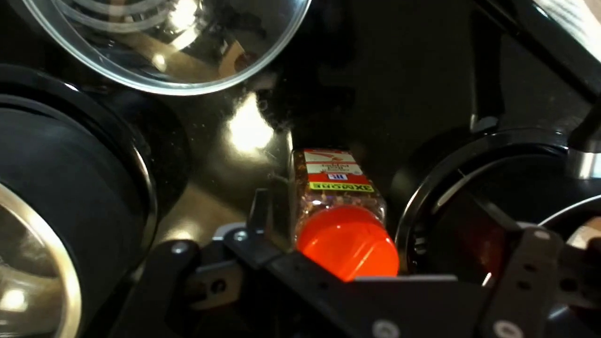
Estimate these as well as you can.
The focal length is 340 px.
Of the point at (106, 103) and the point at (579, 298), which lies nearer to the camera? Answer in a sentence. I'd say the point at (579, 298).
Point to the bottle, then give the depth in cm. (341, 230), 17.3 centimeters
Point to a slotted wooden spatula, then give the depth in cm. I can't see the slotted wooden spatula here.
